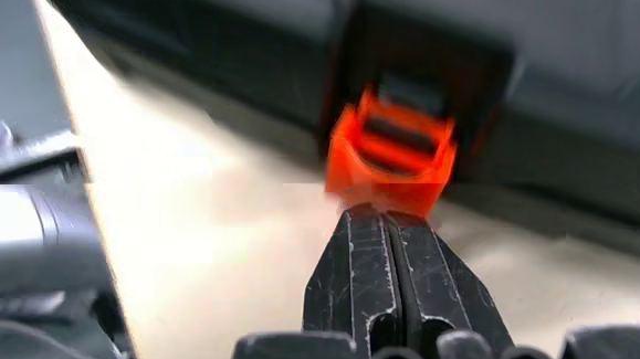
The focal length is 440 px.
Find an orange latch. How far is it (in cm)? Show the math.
Position in the image: (392, 155)
Edges: (331, 136), (449, 180)
Size in the image = sqrt((449 - 331)^2 + (180 - 136)^2) = 126 px
Actual size ≈ 2.7 cm
Distance from the camera = focal length * actual size / size in the image = 440 * 2.7 / 126 = 9.4 cm
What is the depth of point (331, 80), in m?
0.102
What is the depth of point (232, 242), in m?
0.132
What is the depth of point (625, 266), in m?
0.141
